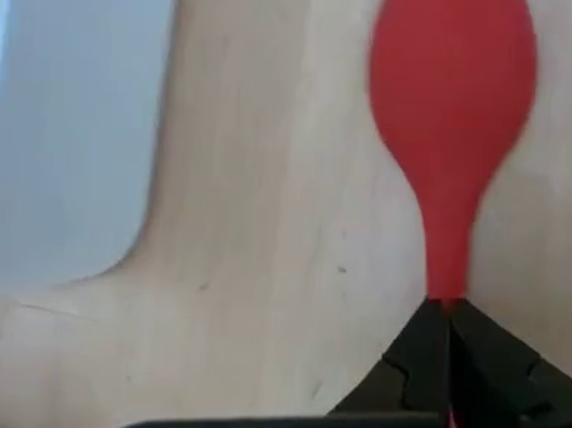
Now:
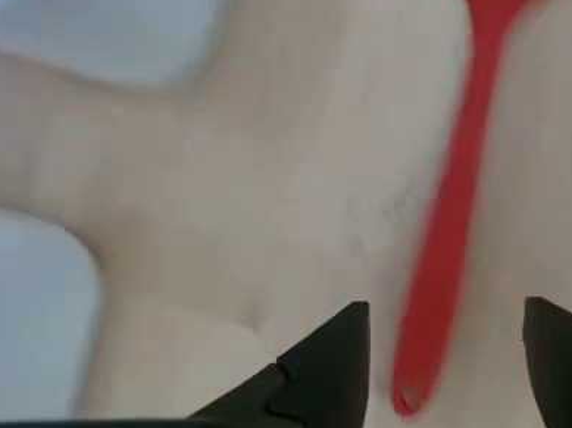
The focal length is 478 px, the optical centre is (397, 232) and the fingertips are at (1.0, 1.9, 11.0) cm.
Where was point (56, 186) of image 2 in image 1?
[11, 390]
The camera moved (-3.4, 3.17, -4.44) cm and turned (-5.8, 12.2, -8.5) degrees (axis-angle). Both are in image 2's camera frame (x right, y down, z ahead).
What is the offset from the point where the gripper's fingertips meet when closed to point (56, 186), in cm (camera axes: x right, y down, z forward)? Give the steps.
Match in image 1: (11, 390)
Lens distortion: small
Corrected for the turn = (11, 390) rotated by (5.8, -12.2, 8.5) degrees = (-203, 290)
Disparity in x = -203 - 56 = -259 px
Pixels from centre = -203 - 397 = -600 px
Depth = (focal length * move right - pixels from centre * move ahead) / disparity = (478 * (-3.4) - (-600) * (-4.44)) / (-259) = (-1625.2 - 2664) / (-259) = -4289.2 / (-259) = 16.6 cm
Right of the camera: about -12.0 cm
Down from the camera: about -1.6 cm
Offset = (right, down, depth) - fingertips = (-12.0, -1.6, 16.6) - (1.0, 1.9, 11.0) = (-13.0, -3.5, 5.6) cm
Between the fingers? no
